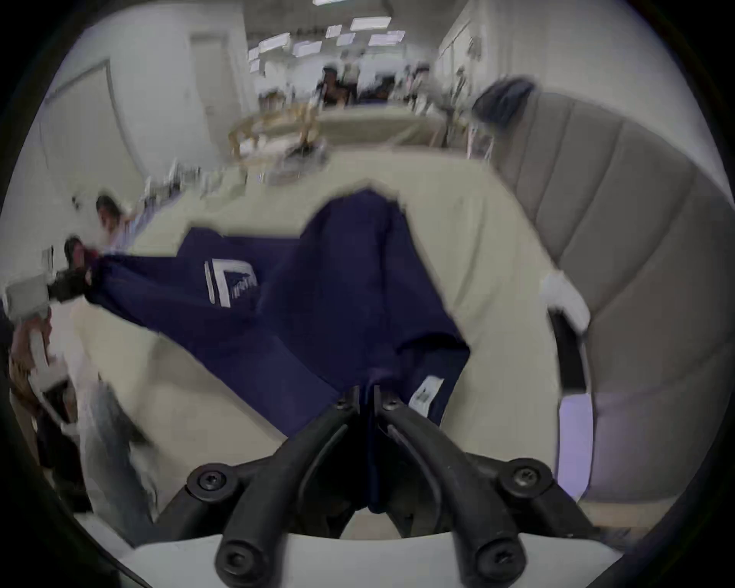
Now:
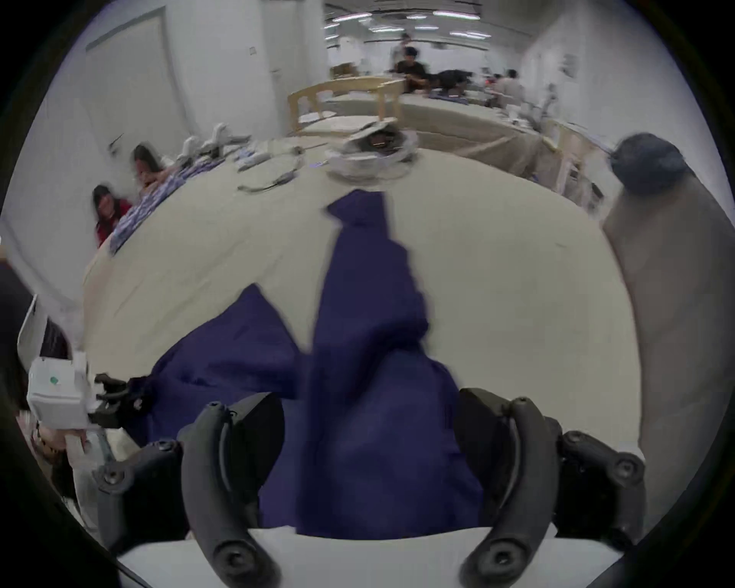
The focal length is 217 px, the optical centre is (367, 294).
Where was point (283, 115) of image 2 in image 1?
[221, 146]
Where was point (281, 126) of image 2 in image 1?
[221, 161]
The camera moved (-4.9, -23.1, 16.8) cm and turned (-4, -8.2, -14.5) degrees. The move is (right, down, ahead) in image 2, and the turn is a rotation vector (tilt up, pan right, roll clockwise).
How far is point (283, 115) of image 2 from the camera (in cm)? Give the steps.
Same point in image 1: (221, 146)
Lens distortion: too large to triangulate
Depth by eye ≈ 206.2 cm
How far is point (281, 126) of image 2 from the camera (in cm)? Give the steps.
Same point in image 1: (221, 161)
Lens distortion: too large to triangulate
Depth by eye ≈ 214.6 cm
